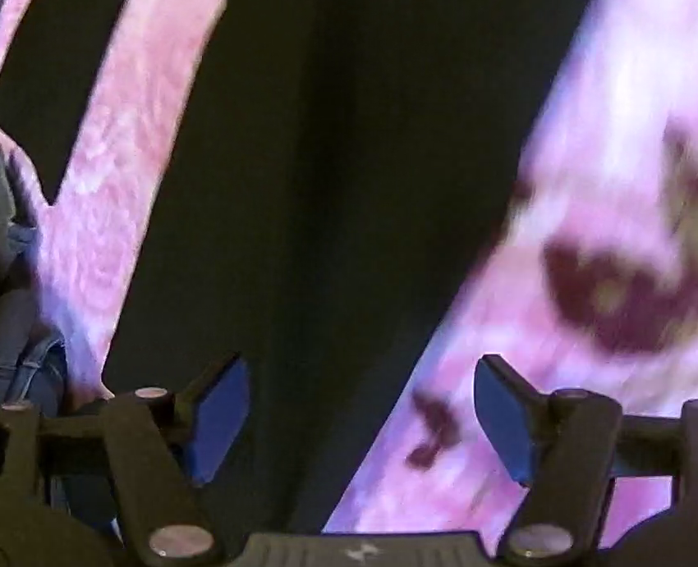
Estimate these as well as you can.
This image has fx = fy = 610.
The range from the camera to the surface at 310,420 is 0.255 metres.
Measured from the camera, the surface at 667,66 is 0.158 metres away.
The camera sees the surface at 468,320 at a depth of 0.213 metres.
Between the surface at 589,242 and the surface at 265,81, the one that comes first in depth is the surface at 589,242.
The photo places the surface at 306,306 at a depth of 0.255 metres.
